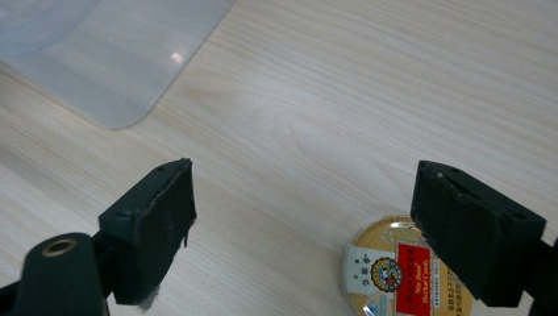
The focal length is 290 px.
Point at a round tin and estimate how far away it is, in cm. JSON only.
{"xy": [400, 282], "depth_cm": 15.9}
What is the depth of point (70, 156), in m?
0.22
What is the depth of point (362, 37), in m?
0.24
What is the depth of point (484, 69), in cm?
23.1
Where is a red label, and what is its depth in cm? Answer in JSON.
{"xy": [413, 256], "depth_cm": 16.4}
